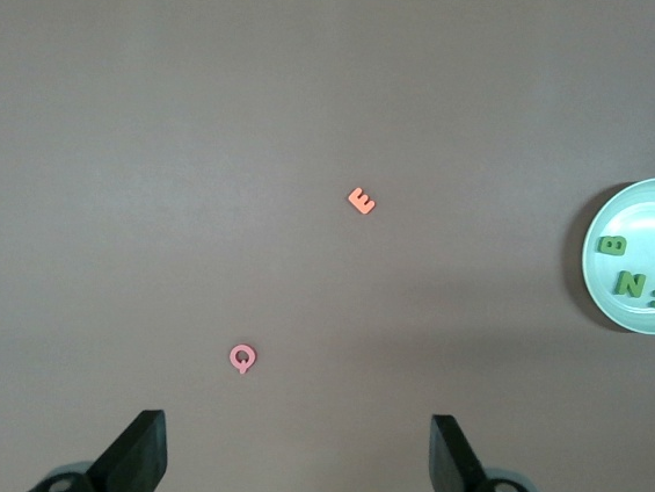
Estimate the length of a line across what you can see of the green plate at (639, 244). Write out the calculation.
True span ≈ 18.9 cm
Edge pixels: (638, 182), (638, 332)
Span in the image = 332 − 182 = 150 px
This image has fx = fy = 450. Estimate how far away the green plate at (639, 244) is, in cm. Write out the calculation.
Distance from the camera = focal length × true span / span in the image = 450 × 18.9 / 150 = 56.7 cm
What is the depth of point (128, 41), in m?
0.57
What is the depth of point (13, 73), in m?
0.57
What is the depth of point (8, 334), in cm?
59.9
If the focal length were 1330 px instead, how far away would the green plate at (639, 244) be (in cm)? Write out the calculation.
Distance from the camera = focal length × true span / span in the image = 1330 × 18.9 / 150 = 167.6 cm
